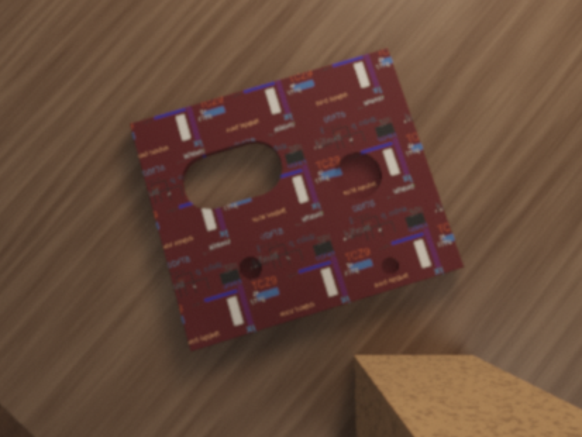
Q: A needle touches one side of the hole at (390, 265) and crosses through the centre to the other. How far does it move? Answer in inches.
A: ~0.4 inches
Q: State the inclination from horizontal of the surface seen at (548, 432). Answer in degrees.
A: ~90°
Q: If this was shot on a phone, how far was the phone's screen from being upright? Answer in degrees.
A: ~85°
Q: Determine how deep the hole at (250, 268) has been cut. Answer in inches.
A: ~0.2 inches
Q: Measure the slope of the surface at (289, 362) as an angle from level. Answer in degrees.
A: ~0°
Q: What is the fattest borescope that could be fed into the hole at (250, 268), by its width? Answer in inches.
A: ~0.6 inches
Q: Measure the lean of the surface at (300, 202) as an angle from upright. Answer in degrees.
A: ~90°
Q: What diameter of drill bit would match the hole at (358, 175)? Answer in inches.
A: ~1.2 inches
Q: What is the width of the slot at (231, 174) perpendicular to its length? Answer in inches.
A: ~1.4 inches
